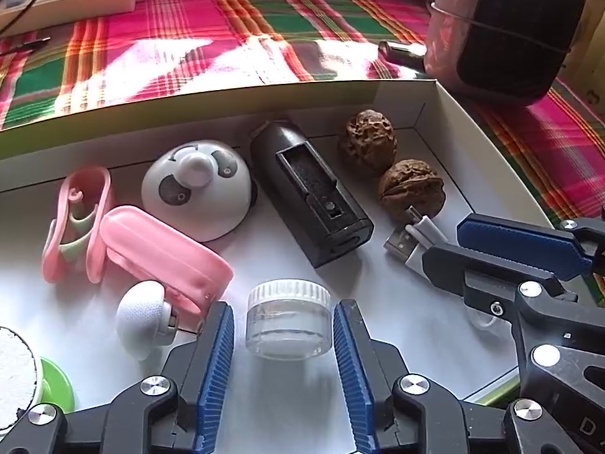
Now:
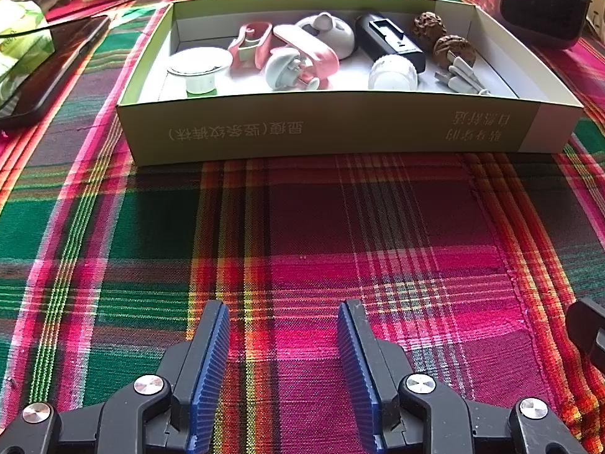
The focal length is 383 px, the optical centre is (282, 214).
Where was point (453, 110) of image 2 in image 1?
hidden
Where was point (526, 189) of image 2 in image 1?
hidden
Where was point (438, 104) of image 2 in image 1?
hidden
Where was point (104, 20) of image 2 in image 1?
out of view
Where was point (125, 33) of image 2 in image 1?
out of view
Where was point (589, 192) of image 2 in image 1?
hidden
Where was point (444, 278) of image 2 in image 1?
out of view
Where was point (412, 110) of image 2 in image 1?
out of view
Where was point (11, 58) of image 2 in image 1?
out of view
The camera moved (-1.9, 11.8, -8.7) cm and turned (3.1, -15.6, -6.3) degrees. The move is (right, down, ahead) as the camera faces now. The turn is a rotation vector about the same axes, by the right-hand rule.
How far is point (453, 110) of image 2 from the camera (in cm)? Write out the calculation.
In image 1: hidden, so can't triangulate
Depth by eye ≈ 15.9 cm
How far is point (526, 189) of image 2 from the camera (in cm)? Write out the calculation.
In image 1: hidden, so can't triangulate
Depth by eye ≈ 16.7 cm
